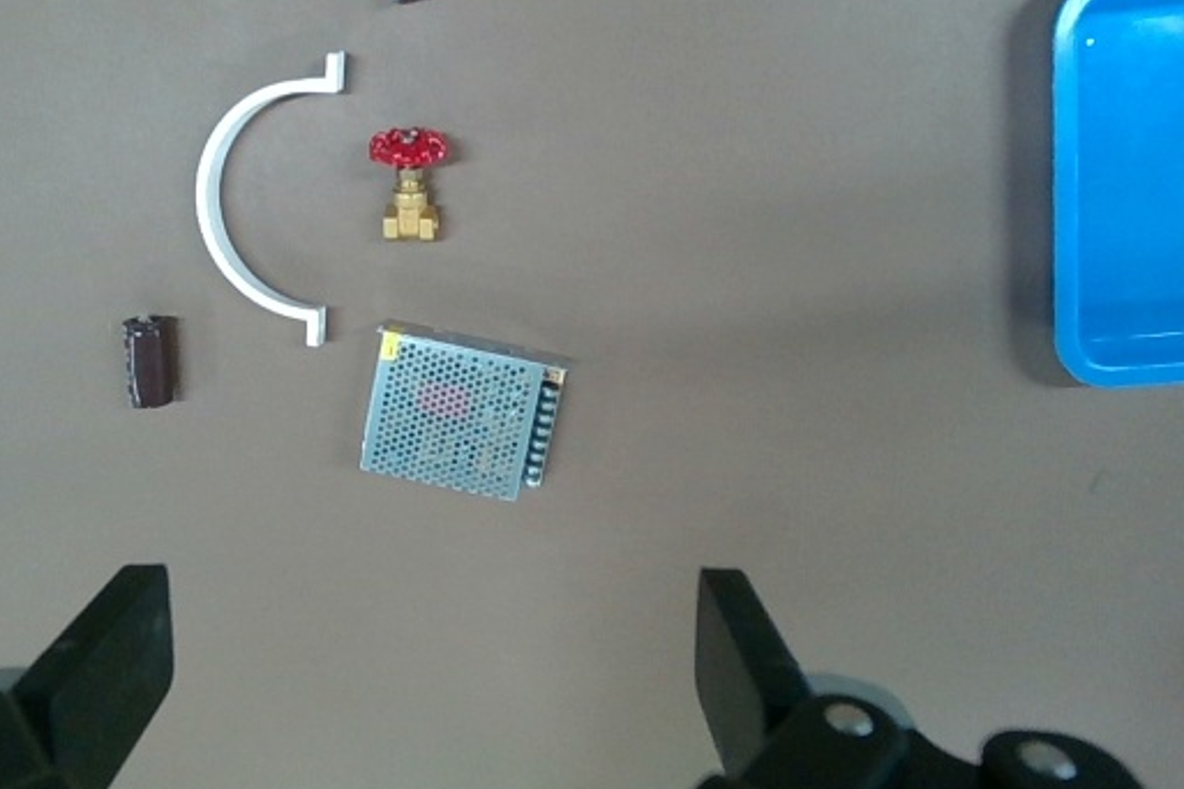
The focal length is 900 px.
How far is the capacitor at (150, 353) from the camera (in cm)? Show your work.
Actual span ≈ 6.4 cm
Endpoints: (150, 317), (150, 407)
Span in the image = 407 - 317 = 90 px
Distance = focal length × actual span / span in the image = 900 × 6.4 / 90 = 64.0 cm
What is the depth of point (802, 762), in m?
0.097
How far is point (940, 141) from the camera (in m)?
0.590
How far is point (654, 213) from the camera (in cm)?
60.9
